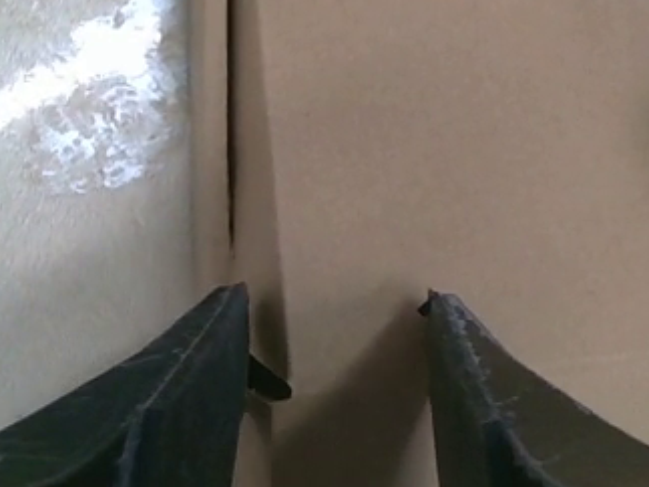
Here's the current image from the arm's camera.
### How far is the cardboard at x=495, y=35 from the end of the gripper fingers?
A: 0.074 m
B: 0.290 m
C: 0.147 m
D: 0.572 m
A: 0.074 m

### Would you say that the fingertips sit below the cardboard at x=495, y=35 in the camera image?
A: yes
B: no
A: yes

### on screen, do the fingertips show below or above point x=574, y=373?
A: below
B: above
B: above

